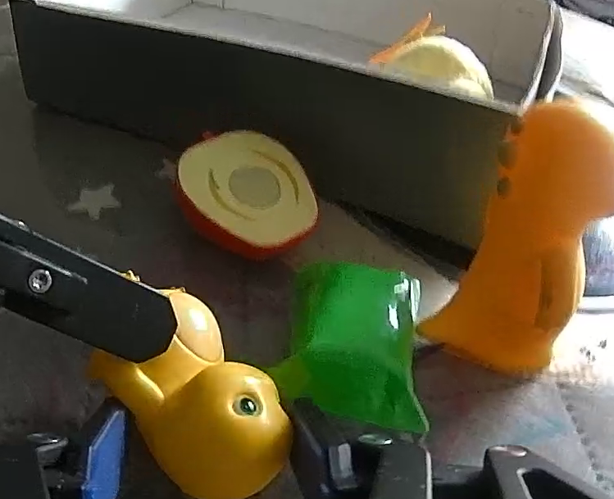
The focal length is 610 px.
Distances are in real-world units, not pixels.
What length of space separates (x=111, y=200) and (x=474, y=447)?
0.626 ft

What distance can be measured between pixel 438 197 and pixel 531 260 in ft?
0.258

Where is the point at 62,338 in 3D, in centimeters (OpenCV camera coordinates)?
(-8.9, 3.3, 21.0)

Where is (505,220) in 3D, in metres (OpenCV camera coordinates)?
(0.064, -0.009, 0.188)

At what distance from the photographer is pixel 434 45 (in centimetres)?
28.6

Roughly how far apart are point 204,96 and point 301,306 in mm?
129

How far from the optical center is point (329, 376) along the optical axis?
0.566 ft

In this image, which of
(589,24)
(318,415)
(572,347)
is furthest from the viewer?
(589,24)

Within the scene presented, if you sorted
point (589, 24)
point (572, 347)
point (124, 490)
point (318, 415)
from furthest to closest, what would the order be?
point (589, 24)
point (572, 347)
point (124, 490)
point (318, 415)

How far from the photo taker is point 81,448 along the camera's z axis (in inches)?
3.79

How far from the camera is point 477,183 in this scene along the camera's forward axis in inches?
9.62

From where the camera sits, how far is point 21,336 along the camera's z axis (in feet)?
0.682

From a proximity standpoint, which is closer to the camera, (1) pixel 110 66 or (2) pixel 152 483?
(2) pixel 152 483

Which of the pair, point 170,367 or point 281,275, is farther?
point 281,275

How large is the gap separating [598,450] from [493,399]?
44 mm

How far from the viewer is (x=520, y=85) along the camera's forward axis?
390mm

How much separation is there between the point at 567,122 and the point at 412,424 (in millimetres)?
102

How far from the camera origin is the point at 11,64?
39.3 centimetres

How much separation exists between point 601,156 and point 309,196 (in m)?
0.117

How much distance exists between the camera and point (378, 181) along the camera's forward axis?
266 millimetres

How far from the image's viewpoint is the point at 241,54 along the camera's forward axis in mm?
252

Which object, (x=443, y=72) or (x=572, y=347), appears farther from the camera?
(x=443, y=72)

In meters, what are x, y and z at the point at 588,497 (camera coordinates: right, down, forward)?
(0.041, 0.034, 0.074)
